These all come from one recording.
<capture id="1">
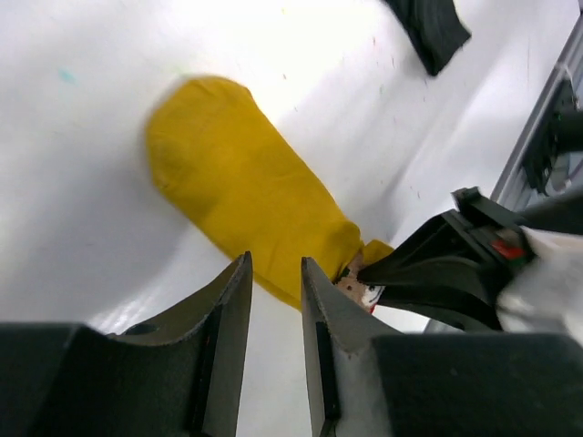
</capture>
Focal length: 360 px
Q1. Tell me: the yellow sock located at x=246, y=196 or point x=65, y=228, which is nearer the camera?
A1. point x=65, y=228

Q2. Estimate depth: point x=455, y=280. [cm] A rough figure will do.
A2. 20 cm

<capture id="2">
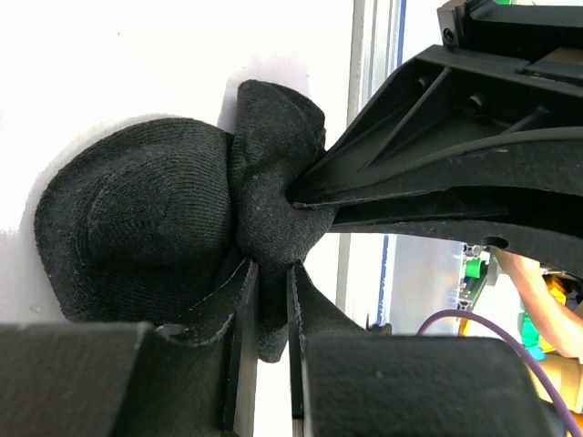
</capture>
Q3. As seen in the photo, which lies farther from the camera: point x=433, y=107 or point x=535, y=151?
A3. point x=433, y=107

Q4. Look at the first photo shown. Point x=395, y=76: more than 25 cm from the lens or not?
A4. yep

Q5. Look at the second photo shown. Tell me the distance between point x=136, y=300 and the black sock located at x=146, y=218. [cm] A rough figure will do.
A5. 3 cm

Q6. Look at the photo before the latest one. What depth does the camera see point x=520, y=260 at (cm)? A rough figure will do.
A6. 17 cm

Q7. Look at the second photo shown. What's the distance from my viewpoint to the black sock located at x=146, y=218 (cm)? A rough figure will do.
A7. 10 cm

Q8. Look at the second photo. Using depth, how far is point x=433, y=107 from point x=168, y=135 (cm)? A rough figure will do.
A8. 9 cm

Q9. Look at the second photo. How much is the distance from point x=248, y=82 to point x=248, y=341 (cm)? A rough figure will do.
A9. 10 cm

